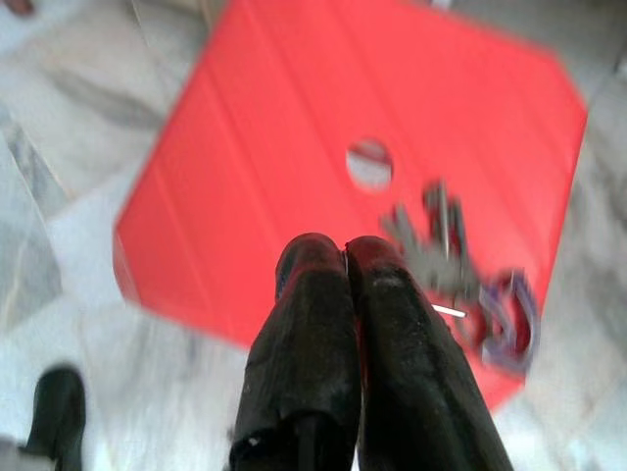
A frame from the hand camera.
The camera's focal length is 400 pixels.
[INFO] the point at (x=120, y=254) depth from viewpoint (m): 0.236
[INFO] the red stool @ (x=295, y=148) depth from viewpoint (m): 0.245
[INFO] the point at (x=437, y=136) depth from viewpoint (m): 0.253
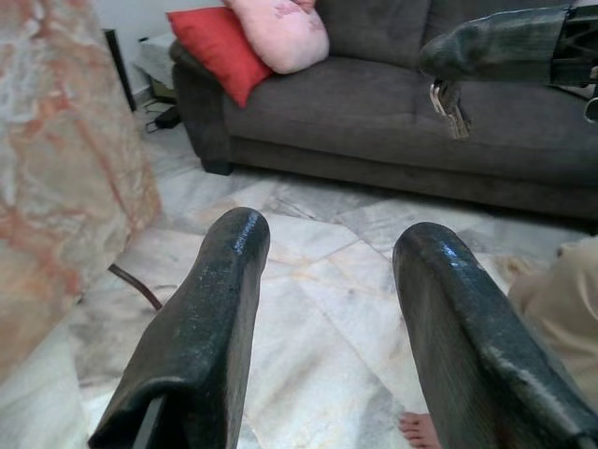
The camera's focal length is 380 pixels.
[INFO] the point at (x=298, y=51) depth from viewpoint (m): 1.270
[INFO] the point at (x=377, y=420) depth from viewpoint (m): 0.835
[INFO] the point at (x=111, y=317) depth from viewpoint (m): 1.041
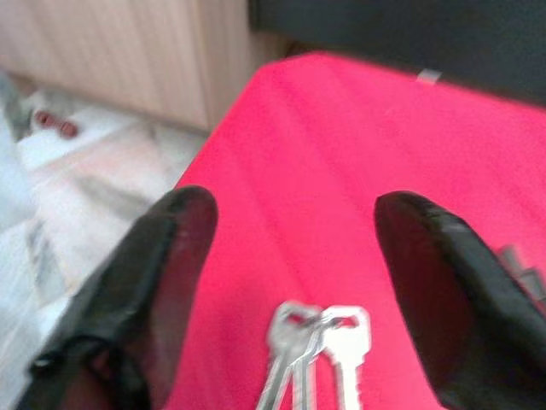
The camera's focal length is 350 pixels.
[INFO] the keys @ (x=310, y=341) depth from viewpoint (m): 0.143
[INFO] the point at (x=304, y=66) depth from viewpoint (m): 0.248
[INFO] the point at (x=82, y=173) depth from viewpoint (m): 0.743
